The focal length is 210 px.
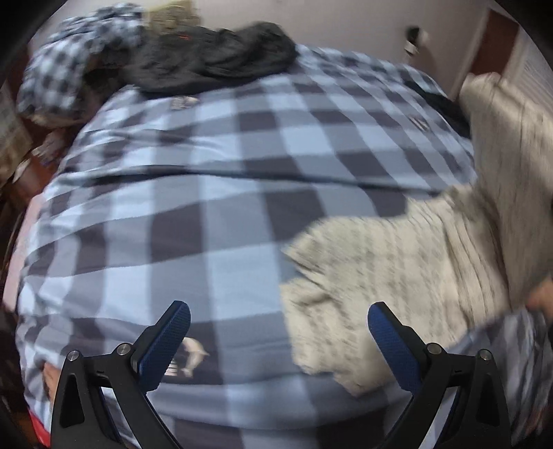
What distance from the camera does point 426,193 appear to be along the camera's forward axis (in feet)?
1.050

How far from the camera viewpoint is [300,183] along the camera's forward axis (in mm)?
305

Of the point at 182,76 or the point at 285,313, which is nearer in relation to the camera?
the point at 285,313

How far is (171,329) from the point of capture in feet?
0.275

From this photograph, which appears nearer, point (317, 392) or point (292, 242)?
point (317, 392)

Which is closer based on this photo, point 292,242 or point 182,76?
point 292,242

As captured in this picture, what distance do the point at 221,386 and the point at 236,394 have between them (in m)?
0.019

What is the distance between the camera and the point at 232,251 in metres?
0.252

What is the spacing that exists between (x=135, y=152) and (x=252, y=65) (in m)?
0.423

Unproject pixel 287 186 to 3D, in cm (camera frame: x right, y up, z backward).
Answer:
(0.9, 7.6, -30.1)

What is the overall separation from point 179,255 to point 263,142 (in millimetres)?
233

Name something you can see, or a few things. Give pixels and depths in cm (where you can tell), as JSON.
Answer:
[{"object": "cream knitted garment", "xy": [408, 263]}, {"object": "checked pillow", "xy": [76, 59]}, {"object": "checked bedspread", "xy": [214, 180], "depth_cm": 29.9}]

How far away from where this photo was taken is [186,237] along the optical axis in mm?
257

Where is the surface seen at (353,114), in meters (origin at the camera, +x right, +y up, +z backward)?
(0.172, 0.294, -0.420)

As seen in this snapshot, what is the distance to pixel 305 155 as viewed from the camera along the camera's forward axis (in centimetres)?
33.4

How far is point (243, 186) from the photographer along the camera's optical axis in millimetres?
296

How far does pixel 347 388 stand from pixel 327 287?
119 mm

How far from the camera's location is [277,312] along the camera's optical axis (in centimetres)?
22.3
